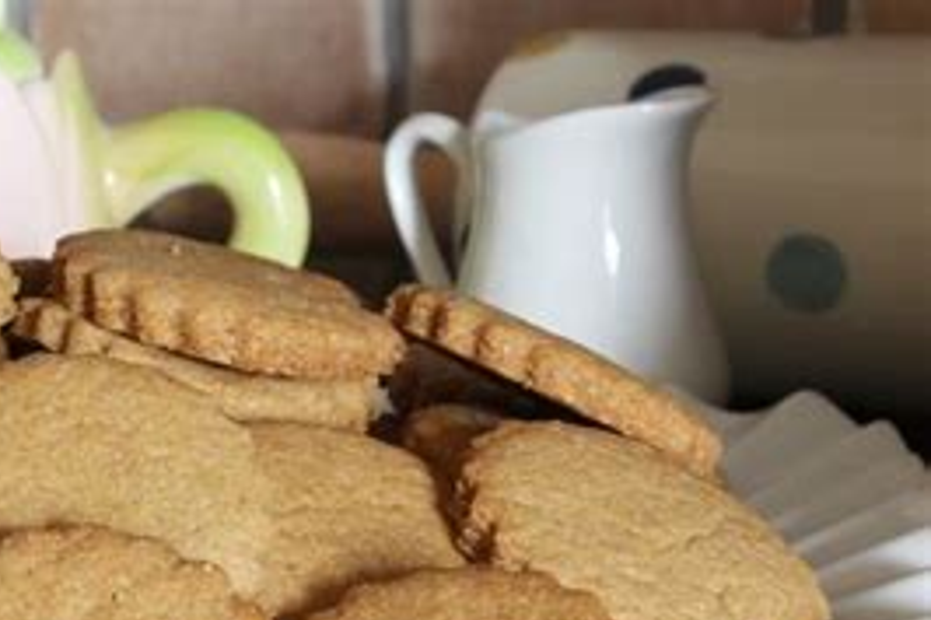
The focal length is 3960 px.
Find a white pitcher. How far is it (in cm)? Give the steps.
Position in the image: (575, 229)
Edge pixels: (404, 124), (722, 345)
Size in pixels = sqrt((722 - 404)^2 + (345 - 124)^2) = 387 px
Actual size: about 8.5 cm
Distance = focal length * actual size / size in pixels = 3960 * 8.5 / 387 = 87.0 cm
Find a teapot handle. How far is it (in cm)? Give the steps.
Position in the image: (215, 166)
Edge pixels: (103, 141), (306, 208)
Size in pixels = sqrt((306 - 103)^2 + (208 - 141)^2) = 214 px
Actual size: about 4.6 cm
Distance = focal length * actual size / size in pixels = 3960 * 4.6 / 214 = 85.1 cm
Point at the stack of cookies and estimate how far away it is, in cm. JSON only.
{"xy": [197, 583], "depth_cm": 65.9}
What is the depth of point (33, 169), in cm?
83.4
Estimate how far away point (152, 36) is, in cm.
110.4
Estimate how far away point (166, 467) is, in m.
0.689
